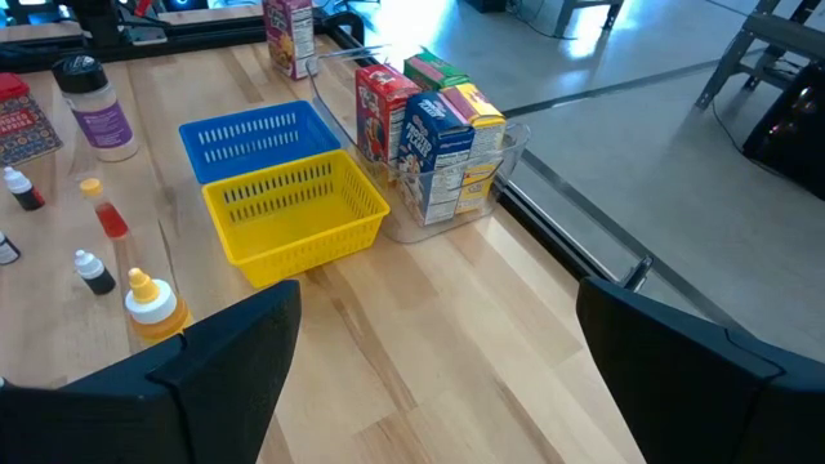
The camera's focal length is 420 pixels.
whats the distance to the yellow-capped bottle from the gripper fingers
Give it in millimetres.
Answer:
239
quick check: the yellow tray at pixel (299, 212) left or right of the tool tip
Answer:
left
What distance lies between the green box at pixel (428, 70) and the tips of the gripper? Give it in millimetres.
Answer:
406
What's the approach-axis offset to the yellow tray from the fingertips? Give it in millimetres.
Answer:
350
